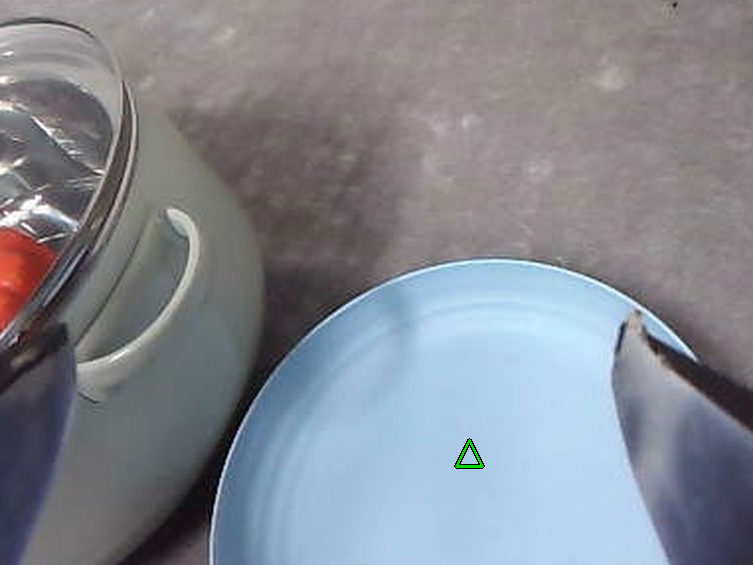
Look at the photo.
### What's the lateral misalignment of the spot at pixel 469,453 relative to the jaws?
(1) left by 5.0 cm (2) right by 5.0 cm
2

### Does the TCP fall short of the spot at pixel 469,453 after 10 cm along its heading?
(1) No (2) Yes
2

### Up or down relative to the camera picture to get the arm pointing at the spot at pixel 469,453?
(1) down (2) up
1

